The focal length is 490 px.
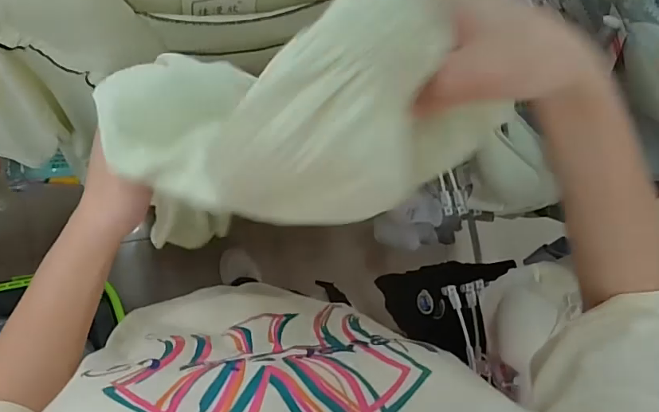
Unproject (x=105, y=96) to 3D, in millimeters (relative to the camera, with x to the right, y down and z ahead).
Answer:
(-123, -66, 254)

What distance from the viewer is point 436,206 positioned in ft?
2.93

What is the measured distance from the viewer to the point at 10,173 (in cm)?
97.8

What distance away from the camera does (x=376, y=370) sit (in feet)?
0.80

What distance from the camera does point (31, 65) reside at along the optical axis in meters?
0.33

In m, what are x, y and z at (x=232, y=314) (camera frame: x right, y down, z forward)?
(-0.068, 0.077, 0.337)

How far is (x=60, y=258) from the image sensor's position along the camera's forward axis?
11.12 inches

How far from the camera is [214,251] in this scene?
49.66 inches

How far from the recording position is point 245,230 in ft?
4.43

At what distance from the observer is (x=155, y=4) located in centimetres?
33.4

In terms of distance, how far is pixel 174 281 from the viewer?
1.18 metres

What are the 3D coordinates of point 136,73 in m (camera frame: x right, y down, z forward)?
(-0.104, -0.078, 0.256)
